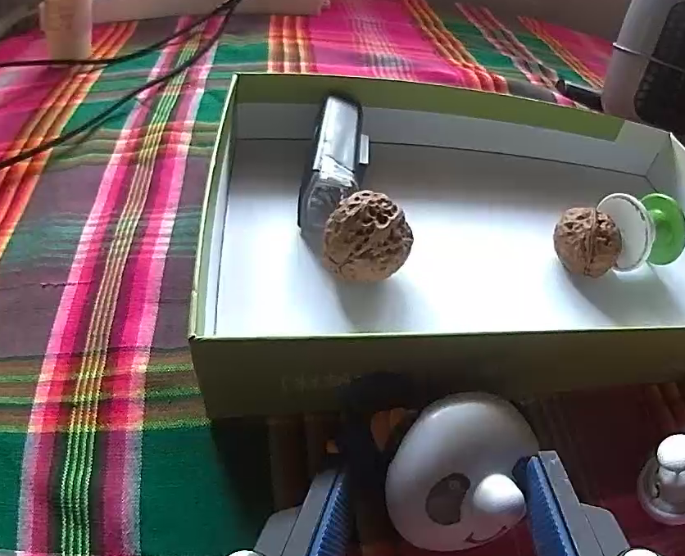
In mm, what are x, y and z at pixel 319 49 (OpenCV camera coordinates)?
(-21, -157, 323)

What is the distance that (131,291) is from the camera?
0.16 metres

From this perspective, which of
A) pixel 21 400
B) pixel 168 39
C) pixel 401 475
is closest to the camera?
pixel 401 475

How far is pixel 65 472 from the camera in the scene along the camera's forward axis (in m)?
0.12

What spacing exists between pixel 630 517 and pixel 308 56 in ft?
1.02

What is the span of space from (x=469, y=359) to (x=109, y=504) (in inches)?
4.11

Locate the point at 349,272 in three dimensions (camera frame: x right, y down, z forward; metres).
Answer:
(0.002, -0.002, 0.162)

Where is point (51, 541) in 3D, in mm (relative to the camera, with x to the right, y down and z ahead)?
(-81, 65, 105)

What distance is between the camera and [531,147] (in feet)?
0.81

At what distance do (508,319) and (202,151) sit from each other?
15.3cm

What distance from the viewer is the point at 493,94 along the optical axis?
225 mm

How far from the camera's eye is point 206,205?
14.2 cm

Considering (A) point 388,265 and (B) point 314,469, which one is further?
(A) point 388,265

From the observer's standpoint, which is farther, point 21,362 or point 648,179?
point 648,179

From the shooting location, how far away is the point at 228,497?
0.394 feet

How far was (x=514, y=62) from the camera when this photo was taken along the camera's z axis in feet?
1.23

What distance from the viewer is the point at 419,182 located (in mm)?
220

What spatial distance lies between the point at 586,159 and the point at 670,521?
0.662ft

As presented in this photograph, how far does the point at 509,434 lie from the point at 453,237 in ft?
0.33

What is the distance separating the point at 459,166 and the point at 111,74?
0.738ft

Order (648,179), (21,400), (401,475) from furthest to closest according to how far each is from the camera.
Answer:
(648,179) → (21,400) → (401,475)

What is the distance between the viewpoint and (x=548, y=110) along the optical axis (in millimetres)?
232
